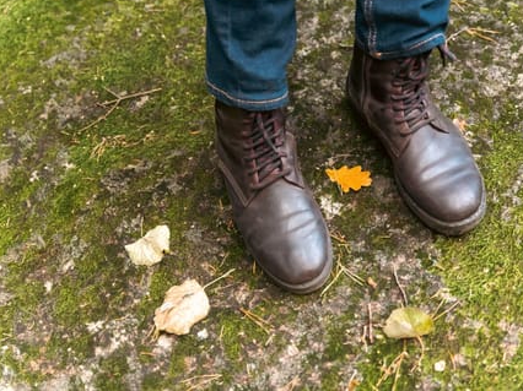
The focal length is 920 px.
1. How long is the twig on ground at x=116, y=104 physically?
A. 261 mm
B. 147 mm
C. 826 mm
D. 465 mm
B. 147 mm
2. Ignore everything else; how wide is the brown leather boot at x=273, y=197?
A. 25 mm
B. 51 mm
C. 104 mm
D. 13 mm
C. 104 mm
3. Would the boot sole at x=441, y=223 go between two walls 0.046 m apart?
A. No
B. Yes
A. No
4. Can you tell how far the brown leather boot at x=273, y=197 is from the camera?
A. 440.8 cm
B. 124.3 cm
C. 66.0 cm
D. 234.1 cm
B. 124.3 cm
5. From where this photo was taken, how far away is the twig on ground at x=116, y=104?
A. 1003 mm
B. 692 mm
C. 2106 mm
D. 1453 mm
D. 1453 mm
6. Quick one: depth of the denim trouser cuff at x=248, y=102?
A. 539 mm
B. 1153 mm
B. 1153 mm
